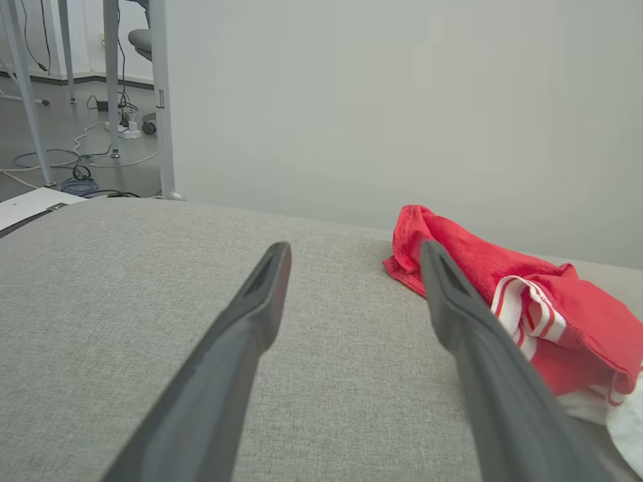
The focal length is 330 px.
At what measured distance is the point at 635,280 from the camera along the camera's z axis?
46.5cm

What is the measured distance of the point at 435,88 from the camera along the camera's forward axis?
572mm

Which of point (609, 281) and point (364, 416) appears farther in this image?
point (609, 281)

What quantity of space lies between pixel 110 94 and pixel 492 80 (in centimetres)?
144.3

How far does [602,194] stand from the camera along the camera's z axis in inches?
25.60

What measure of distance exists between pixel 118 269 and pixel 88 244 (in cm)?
6.5

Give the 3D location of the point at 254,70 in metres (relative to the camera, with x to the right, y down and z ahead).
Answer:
(-0.120, -0.309, 0.586)

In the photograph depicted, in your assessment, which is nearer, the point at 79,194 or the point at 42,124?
the point at 79,194

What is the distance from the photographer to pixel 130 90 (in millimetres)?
2739

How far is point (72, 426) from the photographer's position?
19.8cm

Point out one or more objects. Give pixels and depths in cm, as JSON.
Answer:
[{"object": "garment", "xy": [556, 322], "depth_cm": 21.5}]

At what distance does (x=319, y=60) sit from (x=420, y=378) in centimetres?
53.6

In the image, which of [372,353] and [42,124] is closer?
[372,353]

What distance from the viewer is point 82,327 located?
25.7 centimetres

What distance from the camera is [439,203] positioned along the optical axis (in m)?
0.689

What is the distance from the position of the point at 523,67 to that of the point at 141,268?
662 millimetres

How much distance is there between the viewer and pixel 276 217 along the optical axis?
46.3cm

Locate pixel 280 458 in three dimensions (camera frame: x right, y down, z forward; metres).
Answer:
(-0.024, 0.130, 0.198)
